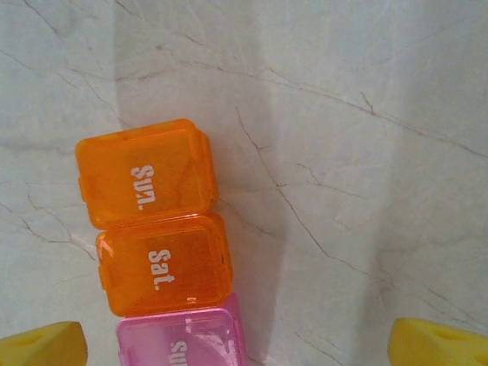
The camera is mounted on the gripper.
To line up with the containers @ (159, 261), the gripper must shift left.
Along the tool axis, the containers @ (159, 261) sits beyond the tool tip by 1.9 cm.
